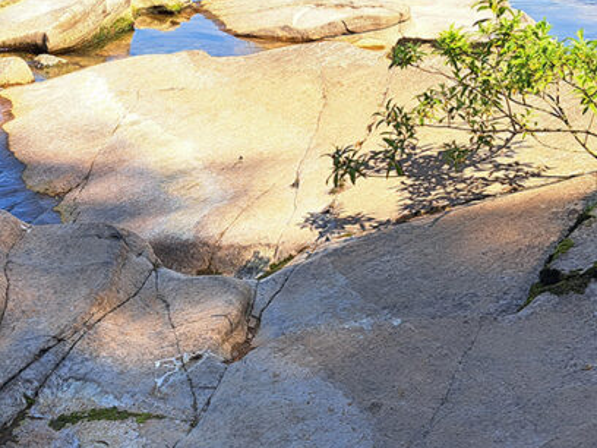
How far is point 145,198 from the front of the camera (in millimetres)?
6622

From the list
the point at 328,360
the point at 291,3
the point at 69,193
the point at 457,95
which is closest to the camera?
the point at 328,360

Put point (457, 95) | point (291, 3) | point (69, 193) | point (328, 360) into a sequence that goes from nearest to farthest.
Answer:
point (328, 360) → point (457, 95) → point (69, 193) → point (291, 3)

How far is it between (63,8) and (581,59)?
6949mm

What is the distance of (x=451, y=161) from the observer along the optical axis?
19.9ft

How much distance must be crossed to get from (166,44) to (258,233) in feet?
19.2

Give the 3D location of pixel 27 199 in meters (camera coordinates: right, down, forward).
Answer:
(-2.00, -0.18, 7.09)

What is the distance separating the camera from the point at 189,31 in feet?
39.3

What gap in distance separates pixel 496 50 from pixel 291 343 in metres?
2.37

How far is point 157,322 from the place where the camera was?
471 cm

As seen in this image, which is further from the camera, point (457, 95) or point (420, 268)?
point (457, 95)

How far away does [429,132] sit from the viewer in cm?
646

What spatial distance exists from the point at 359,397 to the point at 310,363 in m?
0.35

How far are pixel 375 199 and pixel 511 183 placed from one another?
771mm

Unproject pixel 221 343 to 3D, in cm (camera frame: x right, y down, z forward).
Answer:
(-36, 55, 460)

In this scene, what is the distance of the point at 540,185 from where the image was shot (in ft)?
18.4

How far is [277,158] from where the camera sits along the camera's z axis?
22.1 ft

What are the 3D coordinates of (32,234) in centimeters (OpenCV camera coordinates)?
(-148, 6, 537)

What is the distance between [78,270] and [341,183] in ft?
6.18

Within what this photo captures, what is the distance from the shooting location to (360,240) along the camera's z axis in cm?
534

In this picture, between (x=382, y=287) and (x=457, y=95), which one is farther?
(x=457, y=95)

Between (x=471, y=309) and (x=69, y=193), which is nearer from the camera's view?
(x=471, y=309)

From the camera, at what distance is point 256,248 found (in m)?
5.90
